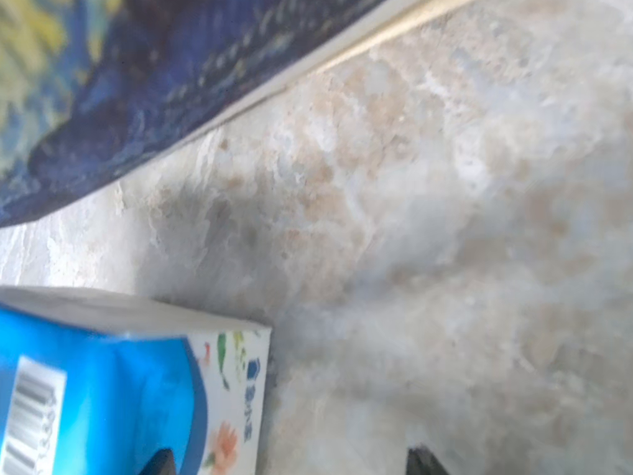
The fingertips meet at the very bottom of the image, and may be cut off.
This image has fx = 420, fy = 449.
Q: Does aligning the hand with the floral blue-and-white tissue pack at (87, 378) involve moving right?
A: No.
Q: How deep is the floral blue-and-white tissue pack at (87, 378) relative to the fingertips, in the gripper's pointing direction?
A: About 0.7 cm.
